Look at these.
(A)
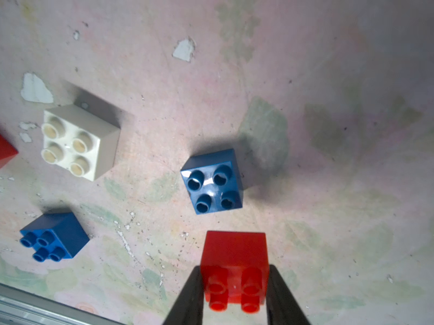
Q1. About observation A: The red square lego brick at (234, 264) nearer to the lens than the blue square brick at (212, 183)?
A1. Yes

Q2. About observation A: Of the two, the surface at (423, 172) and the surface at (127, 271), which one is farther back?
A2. The surface at (127, 271)

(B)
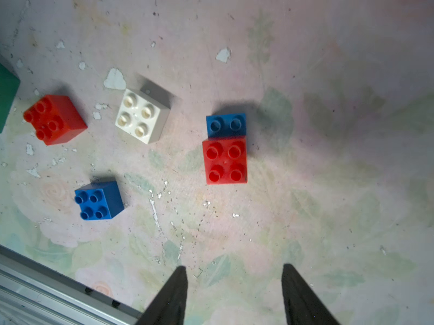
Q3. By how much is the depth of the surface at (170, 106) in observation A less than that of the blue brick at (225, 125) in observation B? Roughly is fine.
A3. 3 centimetres

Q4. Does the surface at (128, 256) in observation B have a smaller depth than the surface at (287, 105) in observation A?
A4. No

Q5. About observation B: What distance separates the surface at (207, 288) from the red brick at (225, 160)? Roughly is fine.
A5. 17 centimetres

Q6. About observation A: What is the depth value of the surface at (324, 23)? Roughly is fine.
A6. 9 centimetres

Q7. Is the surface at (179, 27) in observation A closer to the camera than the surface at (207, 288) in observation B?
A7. Yes

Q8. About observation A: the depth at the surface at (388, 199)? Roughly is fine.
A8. 12 centimetres

